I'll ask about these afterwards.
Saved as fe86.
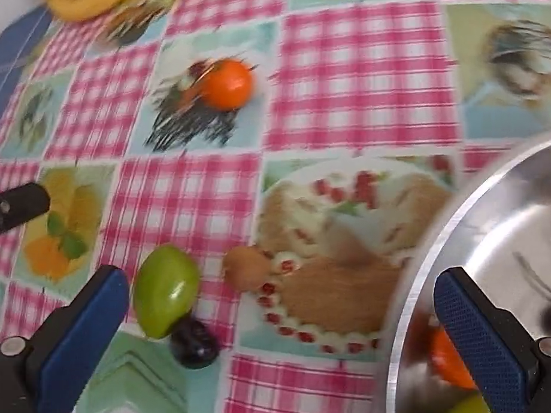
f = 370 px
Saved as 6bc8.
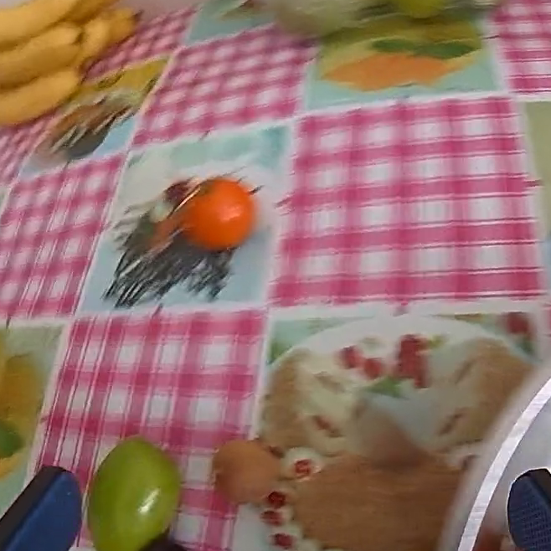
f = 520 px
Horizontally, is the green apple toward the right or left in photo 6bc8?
left
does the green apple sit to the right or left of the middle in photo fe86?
left
